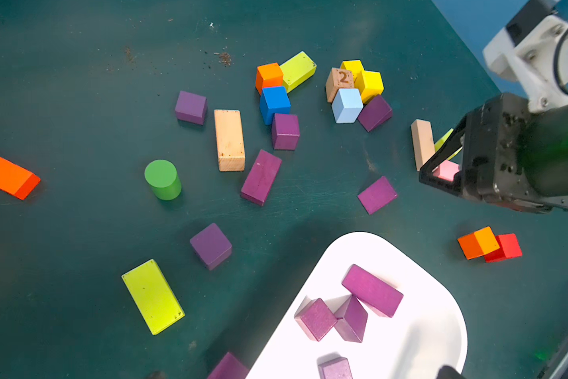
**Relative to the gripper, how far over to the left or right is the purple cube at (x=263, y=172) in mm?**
42 to the left

